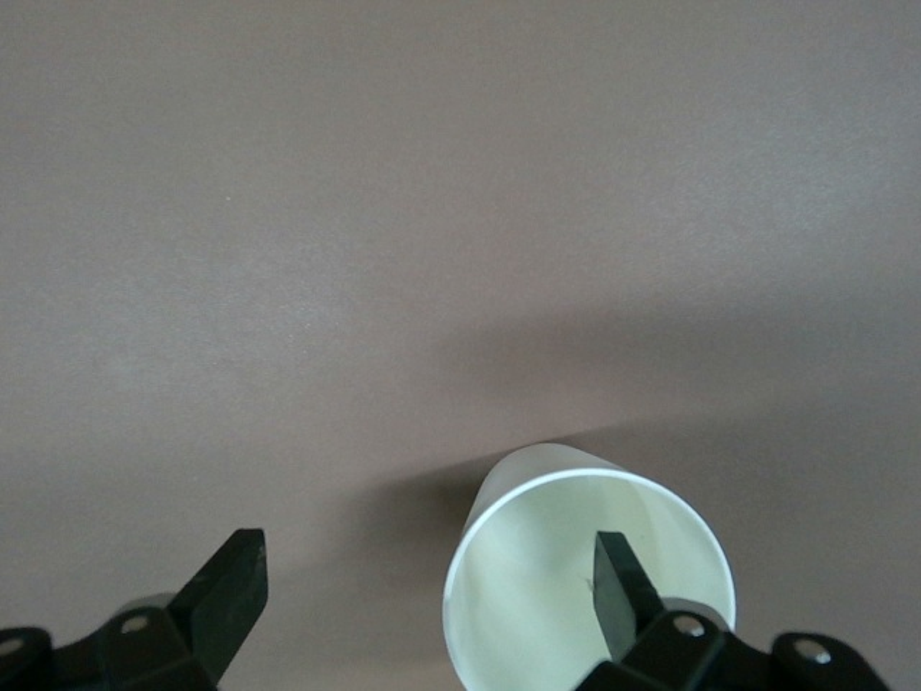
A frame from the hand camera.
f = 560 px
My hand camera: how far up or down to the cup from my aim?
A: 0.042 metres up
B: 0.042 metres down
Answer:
B: 0.042 metres down
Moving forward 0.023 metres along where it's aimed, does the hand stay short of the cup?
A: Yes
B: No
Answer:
A: Yes
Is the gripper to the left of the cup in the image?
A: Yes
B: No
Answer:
A: Yes
